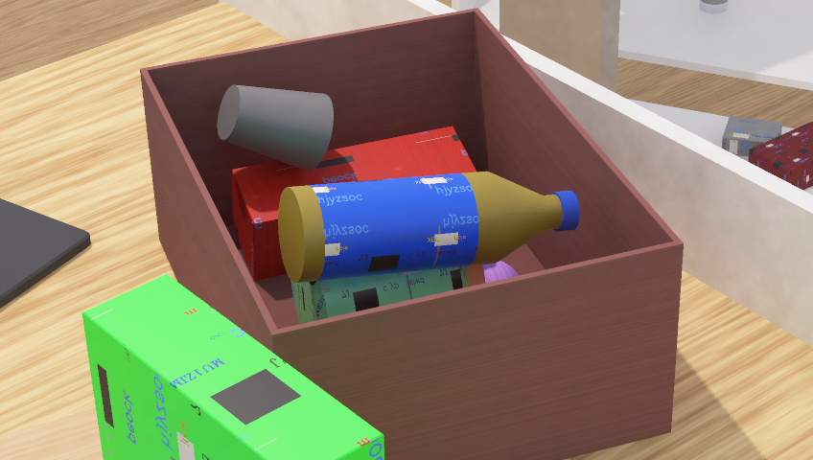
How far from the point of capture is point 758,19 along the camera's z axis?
9.151 ft

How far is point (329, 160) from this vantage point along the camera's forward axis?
5.255 ft

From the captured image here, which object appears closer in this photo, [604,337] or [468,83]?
[604,337]

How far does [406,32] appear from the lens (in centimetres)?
162.5

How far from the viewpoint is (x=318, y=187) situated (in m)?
1.35

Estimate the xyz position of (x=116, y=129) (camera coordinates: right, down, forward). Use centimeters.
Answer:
(-28.1, -9.7, 182.6)

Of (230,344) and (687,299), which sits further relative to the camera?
(687,299)

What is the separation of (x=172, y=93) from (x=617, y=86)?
5.432 ft

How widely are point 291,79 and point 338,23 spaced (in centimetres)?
29.0

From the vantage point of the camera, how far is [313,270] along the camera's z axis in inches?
52.71

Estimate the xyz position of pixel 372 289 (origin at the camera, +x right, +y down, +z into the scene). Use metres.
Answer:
(-0.025, 0.045, 1.404)

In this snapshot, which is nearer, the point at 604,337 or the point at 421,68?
the point at 604,337

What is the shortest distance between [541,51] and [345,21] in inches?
28.21

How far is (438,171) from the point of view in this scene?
159.9 cm

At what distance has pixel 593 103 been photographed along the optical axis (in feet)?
5.29

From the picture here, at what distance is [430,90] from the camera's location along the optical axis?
1664 mm

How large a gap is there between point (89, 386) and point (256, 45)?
584 mm
